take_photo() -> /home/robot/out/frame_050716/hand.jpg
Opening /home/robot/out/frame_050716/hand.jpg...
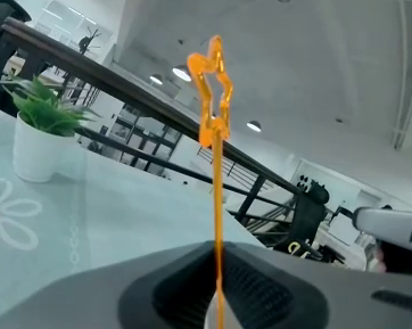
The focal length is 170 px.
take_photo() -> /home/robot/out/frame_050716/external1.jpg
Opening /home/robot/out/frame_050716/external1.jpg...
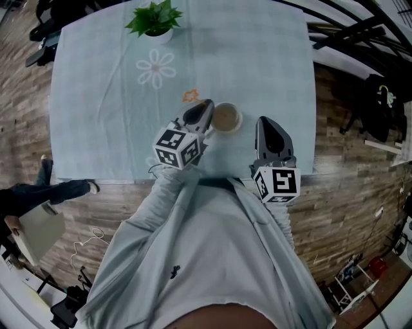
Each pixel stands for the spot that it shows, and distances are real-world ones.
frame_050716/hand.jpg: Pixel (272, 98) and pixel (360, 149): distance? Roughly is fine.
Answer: 3.3 meters
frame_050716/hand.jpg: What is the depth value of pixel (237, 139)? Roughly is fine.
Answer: 6.7 meters
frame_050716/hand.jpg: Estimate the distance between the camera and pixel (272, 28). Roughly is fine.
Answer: 2.5 meters
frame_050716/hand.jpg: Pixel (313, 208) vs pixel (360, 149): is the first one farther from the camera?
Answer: no
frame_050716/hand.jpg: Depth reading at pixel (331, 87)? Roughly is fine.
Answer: 3.1 meters
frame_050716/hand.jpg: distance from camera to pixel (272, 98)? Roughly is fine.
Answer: 5.2 meters
